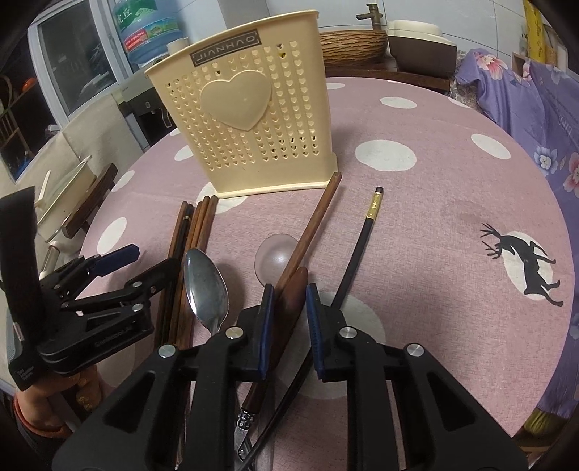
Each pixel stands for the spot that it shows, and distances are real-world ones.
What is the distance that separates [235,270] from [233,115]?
122 millimetres

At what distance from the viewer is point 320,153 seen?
0.589 ft

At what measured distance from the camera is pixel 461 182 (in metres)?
0.17

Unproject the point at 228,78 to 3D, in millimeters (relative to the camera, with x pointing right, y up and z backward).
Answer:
(-45, 113, -128)

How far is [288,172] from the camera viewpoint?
199mm

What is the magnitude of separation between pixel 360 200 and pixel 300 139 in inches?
2.89

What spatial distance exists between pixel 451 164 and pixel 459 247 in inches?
4.62

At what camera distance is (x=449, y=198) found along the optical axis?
165 mm

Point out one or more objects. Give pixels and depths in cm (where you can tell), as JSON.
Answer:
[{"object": "brown wooden handle", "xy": [290, 308], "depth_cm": 11.6}, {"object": "clear spoon", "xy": [274, 253]}, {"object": "steel spoon", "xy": [206, 289], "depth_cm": 12.3}, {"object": "purple flowered cloth", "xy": [535, 101]}, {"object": "basket", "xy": [350, 43]}, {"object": "cream perforated utensil holder", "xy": [245, 126], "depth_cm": 16.2}]

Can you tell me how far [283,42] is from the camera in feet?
0.34

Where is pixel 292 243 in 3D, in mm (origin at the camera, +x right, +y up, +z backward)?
(2, -7, -157)

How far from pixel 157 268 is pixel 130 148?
41.00 inches

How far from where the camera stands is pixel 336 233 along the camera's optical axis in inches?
6.64

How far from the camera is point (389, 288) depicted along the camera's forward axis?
0.13 metres

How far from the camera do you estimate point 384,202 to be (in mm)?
179

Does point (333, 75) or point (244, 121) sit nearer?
point (244, 121)

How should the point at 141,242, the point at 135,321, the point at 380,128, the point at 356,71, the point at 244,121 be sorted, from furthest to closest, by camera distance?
the point at 356,71
the point at 380,128
the point at 141,242
the point at 244,121
the point at 135,321

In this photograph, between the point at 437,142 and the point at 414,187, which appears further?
the point at 437,142
